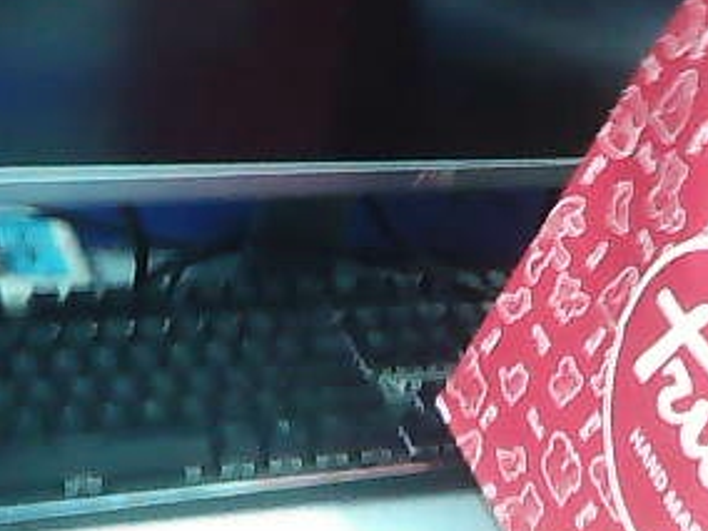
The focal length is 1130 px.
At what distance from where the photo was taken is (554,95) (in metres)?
0.600

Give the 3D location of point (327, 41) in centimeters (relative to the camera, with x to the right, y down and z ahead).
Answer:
(-1.2, -10.2, 50.8)

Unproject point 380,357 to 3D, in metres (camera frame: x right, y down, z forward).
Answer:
(0.013, 0.048, 0.601)

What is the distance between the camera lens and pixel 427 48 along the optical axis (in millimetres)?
541

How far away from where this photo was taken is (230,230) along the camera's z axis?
0.747m

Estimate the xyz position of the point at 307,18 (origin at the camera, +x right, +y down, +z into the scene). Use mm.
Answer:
(-20, -110, 497)

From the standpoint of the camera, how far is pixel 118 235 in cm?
70.0

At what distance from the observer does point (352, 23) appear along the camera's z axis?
0.510 metres

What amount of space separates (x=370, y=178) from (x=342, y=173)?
17 mm

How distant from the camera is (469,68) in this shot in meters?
0.560

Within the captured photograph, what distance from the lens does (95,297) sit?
22.82 inches

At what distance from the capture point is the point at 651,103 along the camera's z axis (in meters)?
0.406

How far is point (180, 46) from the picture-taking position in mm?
471

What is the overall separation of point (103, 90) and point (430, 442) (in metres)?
0.234

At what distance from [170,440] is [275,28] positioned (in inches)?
7.44

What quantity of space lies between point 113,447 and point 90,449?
0.010 m

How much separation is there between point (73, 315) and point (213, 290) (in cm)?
7.8

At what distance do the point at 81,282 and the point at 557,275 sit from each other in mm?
290
